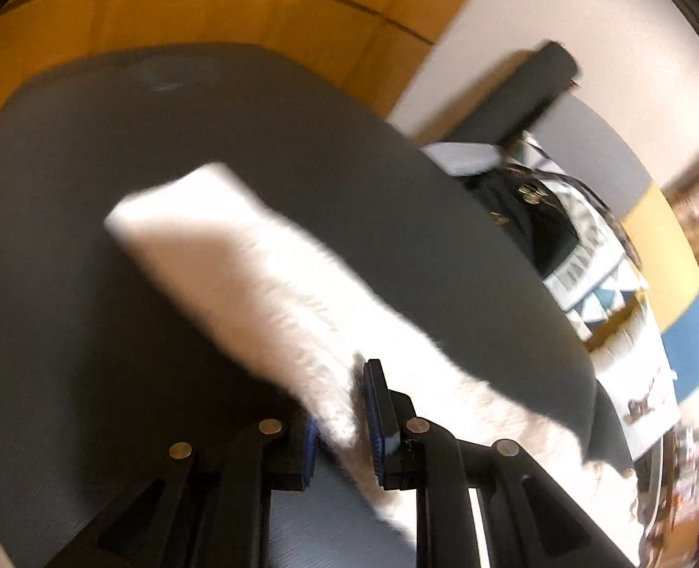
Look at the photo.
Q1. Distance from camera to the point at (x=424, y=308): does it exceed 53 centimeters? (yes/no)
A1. no

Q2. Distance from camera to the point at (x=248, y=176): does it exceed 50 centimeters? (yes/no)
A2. no

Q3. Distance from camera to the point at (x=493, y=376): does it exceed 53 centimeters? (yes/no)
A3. no

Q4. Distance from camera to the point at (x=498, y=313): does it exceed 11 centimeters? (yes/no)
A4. yes

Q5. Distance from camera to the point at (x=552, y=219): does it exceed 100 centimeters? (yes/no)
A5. no

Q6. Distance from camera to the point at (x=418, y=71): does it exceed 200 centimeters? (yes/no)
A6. no

